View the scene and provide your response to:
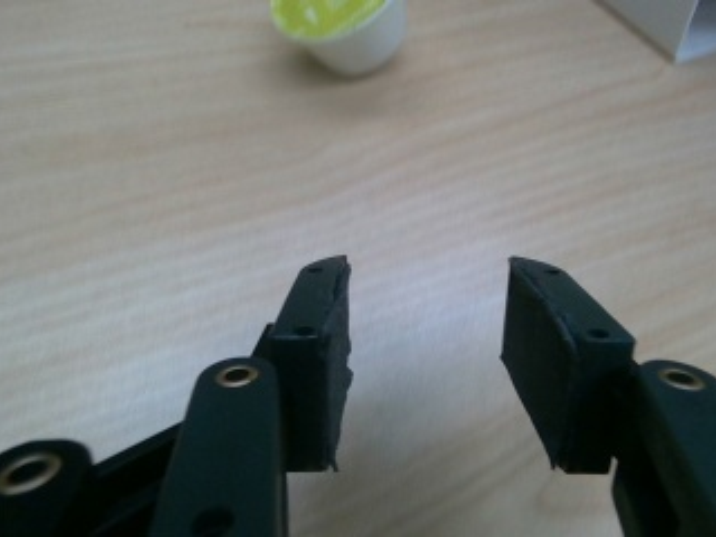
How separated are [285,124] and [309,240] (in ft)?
0.179

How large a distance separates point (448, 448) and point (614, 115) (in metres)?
0.150

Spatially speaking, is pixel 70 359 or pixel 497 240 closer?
pixel 70 359

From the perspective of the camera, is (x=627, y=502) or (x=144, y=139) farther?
(x=144, y=139)

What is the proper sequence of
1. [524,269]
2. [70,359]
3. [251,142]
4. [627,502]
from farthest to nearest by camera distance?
[251,142]
[70,359]
[524,269]
[627,502]

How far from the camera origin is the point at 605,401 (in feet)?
0.234

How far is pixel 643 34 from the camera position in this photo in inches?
8.66

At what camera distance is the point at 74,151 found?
0.171 metres

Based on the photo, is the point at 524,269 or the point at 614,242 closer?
the point at 524,269

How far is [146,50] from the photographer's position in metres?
0.204

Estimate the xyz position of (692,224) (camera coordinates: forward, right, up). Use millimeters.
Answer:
(161, 115, 15)

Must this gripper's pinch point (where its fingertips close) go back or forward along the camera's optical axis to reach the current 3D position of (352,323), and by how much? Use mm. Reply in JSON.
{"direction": "forward", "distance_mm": 27}

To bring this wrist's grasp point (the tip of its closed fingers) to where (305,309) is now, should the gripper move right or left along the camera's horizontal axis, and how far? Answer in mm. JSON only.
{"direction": "left", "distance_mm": 24}

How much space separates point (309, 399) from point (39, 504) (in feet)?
0.115

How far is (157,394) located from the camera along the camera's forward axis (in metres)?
0.129

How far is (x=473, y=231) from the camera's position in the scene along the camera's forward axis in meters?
0.158

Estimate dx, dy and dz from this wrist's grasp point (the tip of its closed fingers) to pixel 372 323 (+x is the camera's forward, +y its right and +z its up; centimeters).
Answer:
(2.8, -1.1, -0.9)

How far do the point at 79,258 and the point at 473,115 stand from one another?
14.6cm

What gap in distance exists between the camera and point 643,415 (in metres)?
0.063

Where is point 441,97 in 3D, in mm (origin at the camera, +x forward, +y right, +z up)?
(193, 34, 69)

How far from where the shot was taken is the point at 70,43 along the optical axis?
20.5 cm

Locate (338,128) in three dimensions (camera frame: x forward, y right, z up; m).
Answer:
(0.181, -0.007, 0.052)

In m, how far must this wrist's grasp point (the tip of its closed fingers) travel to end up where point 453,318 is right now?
0.033

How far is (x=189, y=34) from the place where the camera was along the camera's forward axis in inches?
8.31

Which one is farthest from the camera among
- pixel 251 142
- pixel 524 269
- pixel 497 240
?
pixel 251 142

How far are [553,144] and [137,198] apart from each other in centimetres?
14.9

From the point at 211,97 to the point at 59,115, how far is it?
0.179 ft
